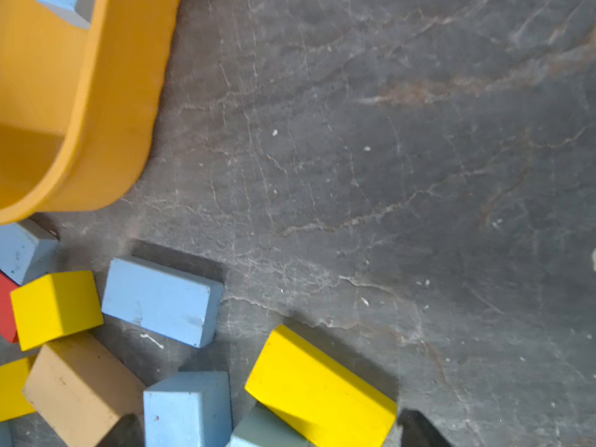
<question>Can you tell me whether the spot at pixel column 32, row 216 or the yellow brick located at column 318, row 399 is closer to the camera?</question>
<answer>the yellow brick located at column 318, row 399</answer>
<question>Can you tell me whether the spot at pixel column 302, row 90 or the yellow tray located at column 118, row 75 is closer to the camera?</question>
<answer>the yellow tray located at column 118, row 75</answer>
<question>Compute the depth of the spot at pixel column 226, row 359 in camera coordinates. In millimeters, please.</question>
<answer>~196 millimeters</answer>
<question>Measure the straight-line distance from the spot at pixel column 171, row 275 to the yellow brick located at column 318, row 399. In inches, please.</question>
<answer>~3.4 inches</answer>
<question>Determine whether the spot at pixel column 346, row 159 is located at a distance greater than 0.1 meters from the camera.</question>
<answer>yes</answer>
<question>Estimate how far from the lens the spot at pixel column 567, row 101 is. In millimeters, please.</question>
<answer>~165 millimeters</answer>
